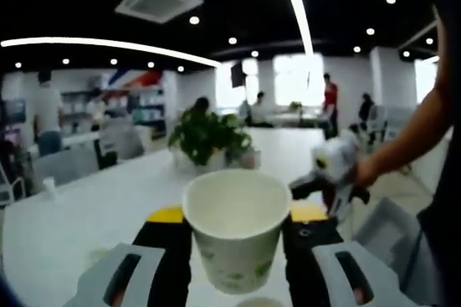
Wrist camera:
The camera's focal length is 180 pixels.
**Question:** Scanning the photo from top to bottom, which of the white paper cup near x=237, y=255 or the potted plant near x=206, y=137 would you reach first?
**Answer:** the potted plant

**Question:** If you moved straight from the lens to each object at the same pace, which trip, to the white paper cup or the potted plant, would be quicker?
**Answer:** the white paper cup

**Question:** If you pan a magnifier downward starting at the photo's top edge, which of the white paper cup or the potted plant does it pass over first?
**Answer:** the potted plant

